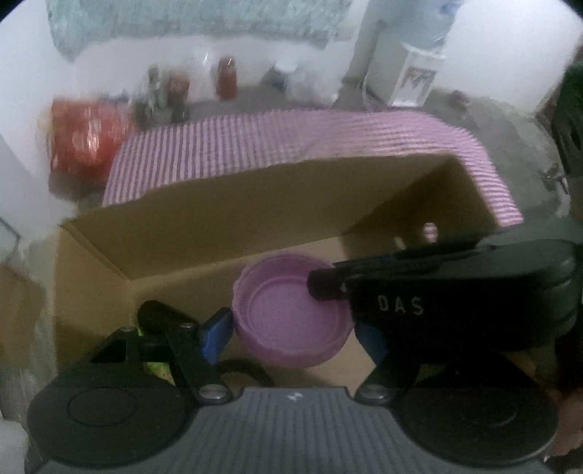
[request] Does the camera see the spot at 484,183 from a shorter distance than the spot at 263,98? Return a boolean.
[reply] True
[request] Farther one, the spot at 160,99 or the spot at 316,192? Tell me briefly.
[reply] That would be the spot at 160,99.
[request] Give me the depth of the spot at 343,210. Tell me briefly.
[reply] Its depth is about 22.9 cm.
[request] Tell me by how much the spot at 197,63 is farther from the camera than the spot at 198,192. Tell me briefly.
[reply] Approximately 85.7 cm.
